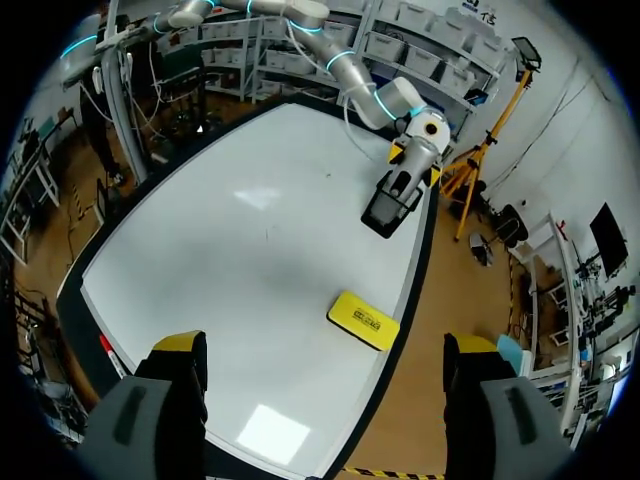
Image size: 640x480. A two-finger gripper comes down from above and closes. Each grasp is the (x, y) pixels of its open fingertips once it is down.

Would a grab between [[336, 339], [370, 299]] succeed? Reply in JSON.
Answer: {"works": true}

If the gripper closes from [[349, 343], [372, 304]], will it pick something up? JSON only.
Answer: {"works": true}

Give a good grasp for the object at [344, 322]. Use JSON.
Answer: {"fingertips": [[349, 344], [374, 305]]}

